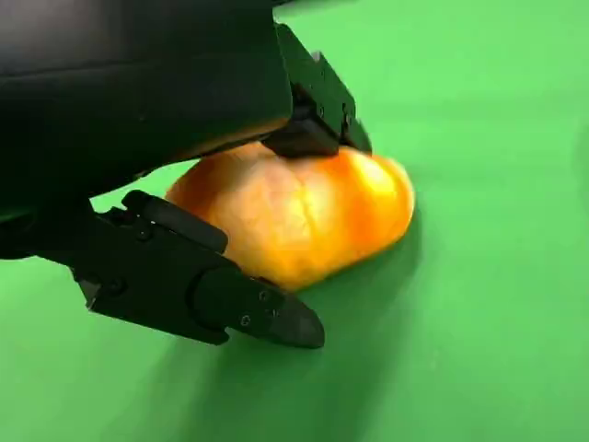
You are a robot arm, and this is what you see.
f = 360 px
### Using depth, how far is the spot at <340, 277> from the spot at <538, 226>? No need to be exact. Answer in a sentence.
The estimated distance from the spot at <538, 226> to the spot at <340, 277> is 8 cm.

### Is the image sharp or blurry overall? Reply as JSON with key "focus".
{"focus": "blurry"}

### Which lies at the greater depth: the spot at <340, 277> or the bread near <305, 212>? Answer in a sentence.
Measured from the camera, the farther of the spot at <340, 277> and the bread near <305, 212> is the spot at <340, 277>.

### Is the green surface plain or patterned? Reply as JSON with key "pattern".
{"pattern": "plain"}

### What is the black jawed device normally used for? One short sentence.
It is used for gripping and picking up objects.

